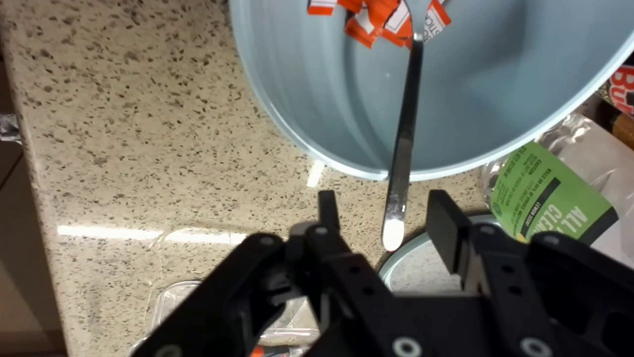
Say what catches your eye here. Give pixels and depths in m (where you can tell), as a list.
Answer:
- dark metallic spoon (405, 131)
- spray bottle (550, 193): 0.258 m

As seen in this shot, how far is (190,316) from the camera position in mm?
86

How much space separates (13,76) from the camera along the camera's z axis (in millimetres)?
204

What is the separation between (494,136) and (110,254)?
311 millimetres

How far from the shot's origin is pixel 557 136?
28.2 centimetres

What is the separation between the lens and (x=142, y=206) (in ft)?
0.928

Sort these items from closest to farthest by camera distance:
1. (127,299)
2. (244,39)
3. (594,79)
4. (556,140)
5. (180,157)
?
1. (244,39)
2. (594,79)
3. (180,157)
4. (556,140)
5. (127,299)

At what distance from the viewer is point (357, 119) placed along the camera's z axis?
0.756 feet

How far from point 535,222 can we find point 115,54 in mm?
303

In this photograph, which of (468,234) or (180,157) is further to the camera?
(180,157)

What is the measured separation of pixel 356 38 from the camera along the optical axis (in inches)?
8.45

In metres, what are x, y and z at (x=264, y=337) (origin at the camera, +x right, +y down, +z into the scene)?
(-0.071, 0.202, 0.465)

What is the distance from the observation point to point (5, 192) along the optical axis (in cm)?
61.7

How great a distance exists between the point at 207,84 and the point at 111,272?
0.688ft

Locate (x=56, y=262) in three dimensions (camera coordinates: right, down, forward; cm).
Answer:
(-22.1, 7.0, 30.5)

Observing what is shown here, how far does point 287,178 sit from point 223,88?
9.2cm

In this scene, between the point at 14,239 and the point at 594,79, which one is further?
the point at 14,239

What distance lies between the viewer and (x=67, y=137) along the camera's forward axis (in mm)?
233
